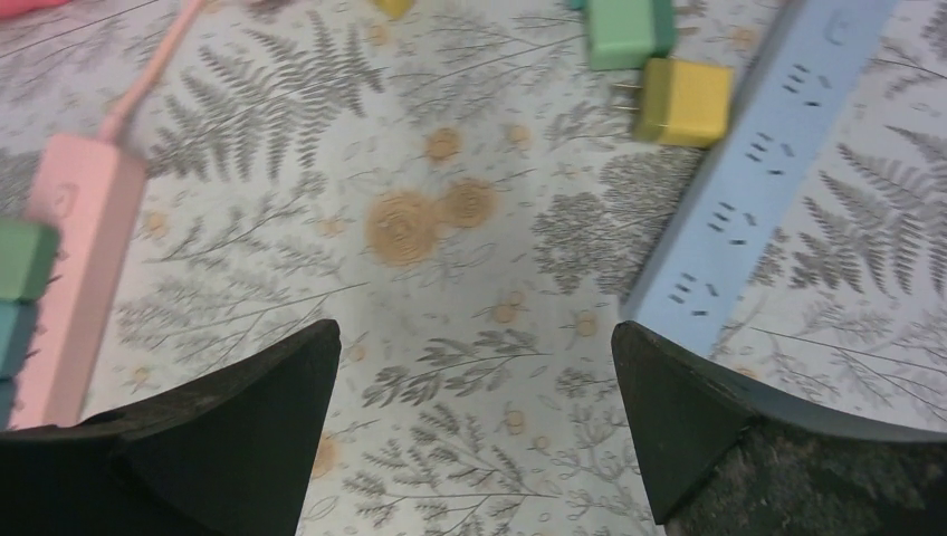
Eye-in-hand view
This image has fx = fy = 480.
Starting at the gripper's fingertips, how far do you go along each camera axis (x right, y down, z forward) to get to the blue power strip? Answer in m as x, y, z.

(0.148, -0.073, 0.100)

